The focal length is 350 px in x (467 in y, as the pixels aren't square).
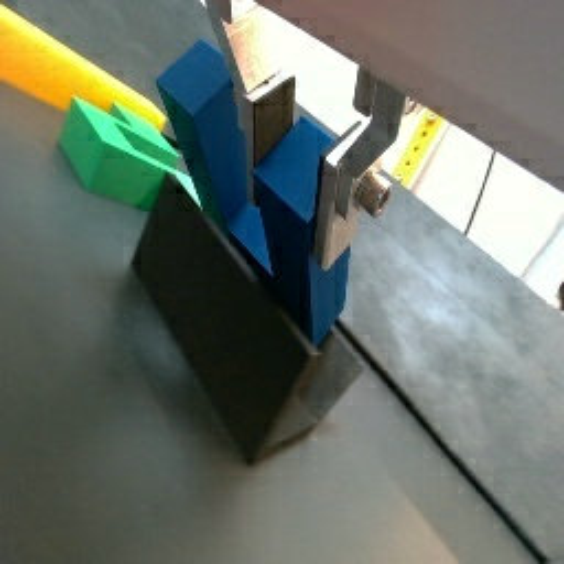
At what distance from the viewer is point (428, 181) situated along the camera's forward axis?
1.787 feet

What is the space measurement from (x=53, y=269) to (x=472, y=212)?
57.2 centimetres

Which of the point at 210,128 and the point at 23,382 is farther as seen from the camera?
the point at 210,128

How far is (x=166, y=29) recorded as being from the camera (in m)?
0.493

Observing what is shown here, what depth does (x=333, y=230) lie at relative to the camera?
119 mm

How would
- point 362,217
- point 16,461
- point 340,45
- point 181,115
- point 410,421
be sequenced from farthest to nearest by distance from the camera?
point 362,217, point 410,421, point 181,115, point 16,461, point 340,45

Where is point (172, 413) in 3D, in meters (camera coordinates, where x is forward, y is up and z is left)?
(0.142, -0.040, 0.042)

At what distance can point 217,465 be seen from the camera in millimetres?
137

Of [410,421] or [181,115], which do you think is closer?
[181,115]

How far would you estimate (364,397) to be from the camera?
0.287 meters

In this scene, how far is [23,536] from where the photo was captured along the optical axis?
0.083 metres

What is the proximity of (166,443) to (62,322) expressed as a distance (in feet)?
0.188

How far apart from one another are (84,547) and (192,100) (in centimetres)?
13.3

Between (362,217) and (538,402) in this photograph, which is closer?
(538,402)

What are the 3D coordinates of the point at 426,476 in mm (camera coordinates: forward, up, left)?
(252, -107, -111)

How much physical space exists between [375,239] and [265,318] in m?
0.315

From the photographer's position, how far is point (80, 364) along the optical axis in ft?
0.426

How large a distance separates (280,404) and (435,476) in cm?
18.5

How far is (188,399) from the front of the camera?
0.154 m

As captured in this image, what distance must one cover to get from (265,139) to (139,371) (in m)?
0.089

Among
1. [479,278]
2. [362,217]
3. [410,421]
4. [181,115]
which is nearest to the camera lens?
[181,115]

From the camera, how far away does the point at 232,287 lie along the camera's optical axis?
0.160 metres

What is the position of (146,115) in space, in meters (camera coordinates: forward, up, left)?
(0.382, 0.141, 0.143)
